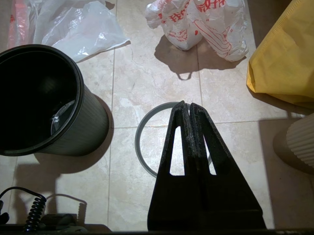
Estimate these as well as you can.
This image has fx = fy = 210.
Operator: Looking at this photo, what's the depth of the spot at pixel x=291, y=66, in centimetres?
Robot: 51.5cm
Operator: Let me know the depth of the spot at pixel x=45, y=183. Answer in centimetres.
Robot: 67.7cm
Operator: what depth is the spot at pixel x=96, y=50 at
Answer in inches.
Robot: 30.6in
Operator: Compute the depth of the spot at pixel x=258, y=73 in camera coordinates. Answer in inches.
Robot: 24.6in
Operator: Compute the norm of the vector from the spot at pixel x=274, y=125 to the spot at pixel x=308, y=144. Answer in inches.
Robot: 7.5in
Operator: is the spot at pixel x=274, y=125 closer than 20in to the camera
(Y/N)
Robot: N
